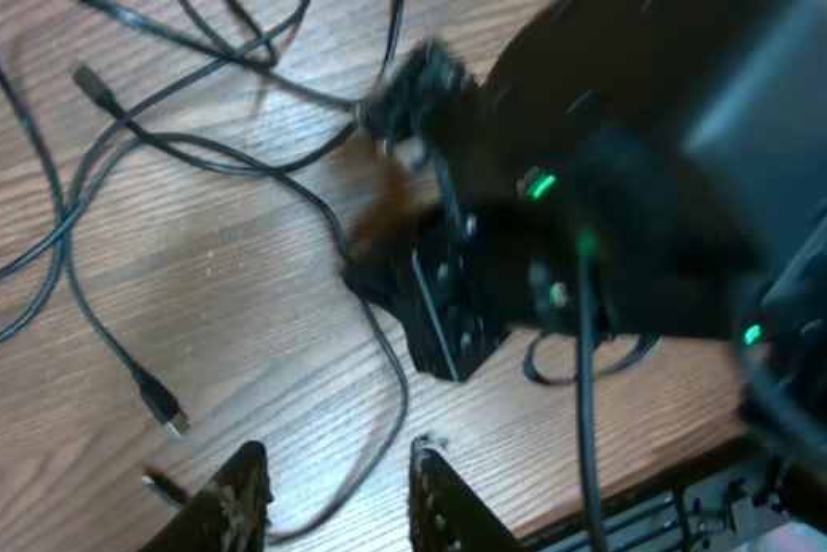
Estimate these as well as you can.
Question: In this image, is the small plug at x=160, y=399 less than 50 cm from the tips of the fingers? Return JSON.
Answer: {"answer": true}

